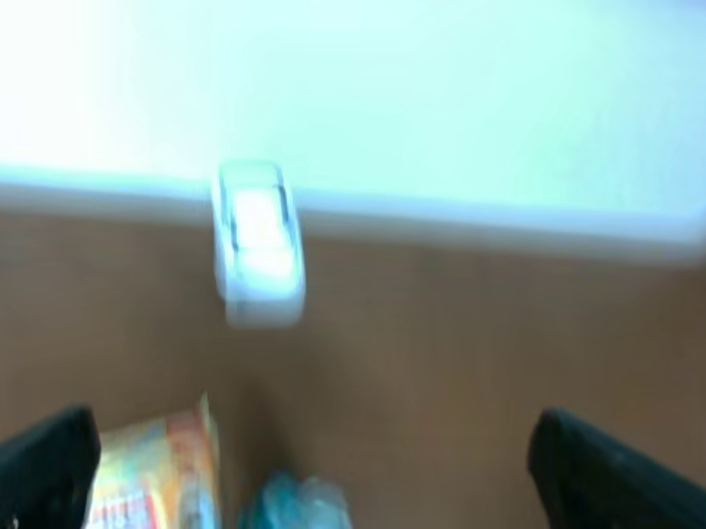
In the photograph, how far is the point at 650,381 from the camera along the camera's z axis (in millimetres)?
641

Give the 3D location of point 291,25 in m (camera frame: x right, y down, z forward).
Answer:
(-0.061, -0.237, 0.468)

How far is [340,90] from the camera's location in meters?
0.532

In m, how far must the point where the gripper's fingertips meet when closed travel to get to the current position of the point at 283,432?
0.380

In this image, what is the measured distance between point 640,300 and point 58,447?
0.816 meters

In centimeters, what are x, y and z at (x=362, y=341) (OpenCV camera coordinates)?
(1.0, 8.7, 54.4)

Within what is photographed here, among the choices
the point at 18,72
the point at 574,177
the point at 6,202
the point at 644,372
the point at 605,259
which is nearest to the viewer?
the point at 18,72

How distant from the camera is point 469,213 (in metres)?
0.724

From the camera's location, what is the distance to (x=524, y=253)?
732mm

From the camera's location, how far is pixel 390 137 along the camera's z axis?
592 mm

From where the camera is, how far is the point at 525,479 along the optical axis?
19.59 inches

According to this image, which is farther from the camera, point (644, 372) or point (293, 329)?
point (644, 372)

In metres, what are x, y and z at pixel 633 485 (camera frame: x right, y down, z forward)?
(0.038, 0.030, 0.068)

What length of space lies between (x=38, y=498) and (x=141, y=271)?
1.555 feet

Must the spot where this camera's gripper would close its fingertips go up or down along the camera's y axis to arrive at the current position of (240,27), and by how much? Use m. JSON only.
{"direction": "up", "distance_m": 0.267}

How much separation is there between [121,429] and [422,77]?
1.550 ft

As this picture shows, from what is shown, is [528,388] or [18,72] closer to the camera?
[18,72]

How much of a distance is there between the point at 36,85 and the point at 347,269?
15.73 inches

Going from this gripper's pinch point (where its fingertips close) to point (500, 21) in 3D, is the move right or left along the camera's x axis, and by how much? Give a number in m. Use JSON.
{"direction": "right", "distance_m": 0.161}

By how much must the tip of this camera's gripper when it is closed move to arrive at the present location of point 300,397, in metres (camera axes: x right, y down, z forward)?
(-0.044, 0.100, 0.383)

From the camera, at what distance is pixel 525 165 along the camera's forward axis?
66.9 cm

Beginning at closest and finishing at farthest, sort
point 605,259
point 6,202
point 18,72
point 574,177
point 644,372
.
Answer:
point 18,72 → point 6,202 → point 644,372 → point 574,177 → point 605,259

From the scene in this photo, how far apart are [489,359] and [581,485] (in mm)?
522

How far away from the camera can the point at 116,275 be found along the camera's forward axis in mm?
502

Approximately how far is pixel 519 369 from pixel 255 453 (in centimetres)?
33.1

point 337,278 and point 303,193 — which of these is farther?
point 303,193

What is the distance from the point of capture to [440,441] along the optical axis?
0.495 m
